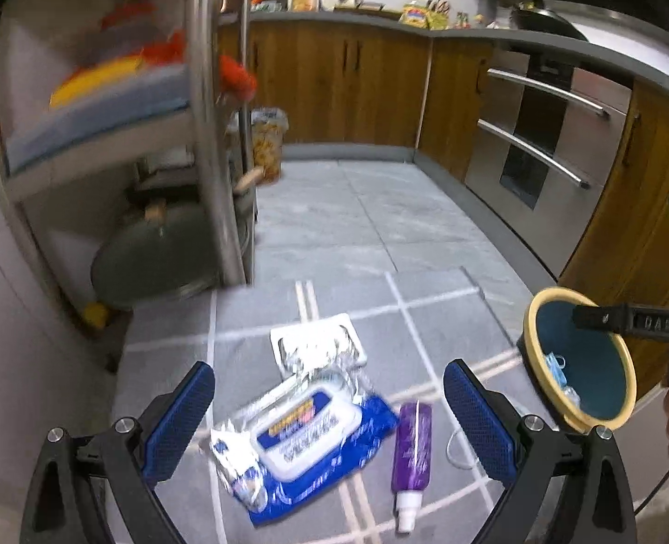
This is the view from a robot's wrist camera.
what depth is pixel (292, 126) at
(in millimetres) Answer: around 1261 mm
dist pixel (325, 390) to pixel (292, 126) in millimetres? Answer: around 1313 mm
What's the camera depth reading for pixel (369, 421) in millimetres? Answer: around 233 mm
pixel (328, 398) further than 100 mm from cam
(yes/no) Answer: yes
